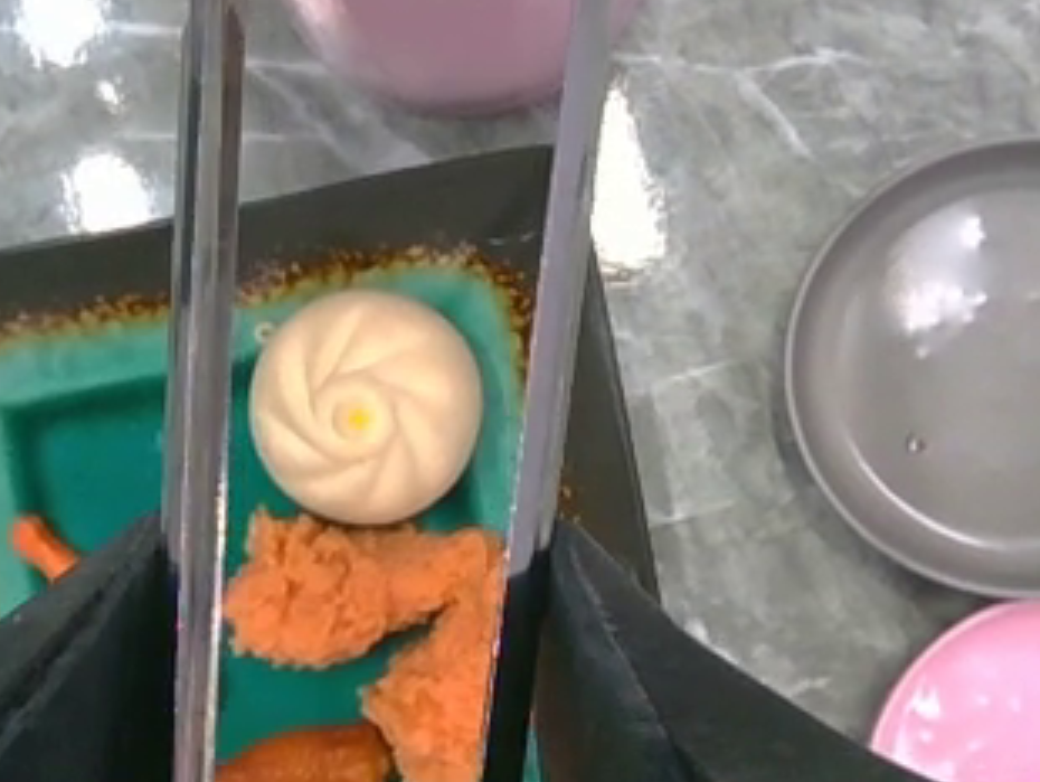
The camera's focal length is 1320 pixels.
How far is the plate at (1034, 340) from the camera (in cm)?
32.6
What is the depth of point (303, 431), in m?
0.321
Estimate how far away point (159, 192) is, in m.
0.371
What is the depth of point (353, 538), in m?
0.339
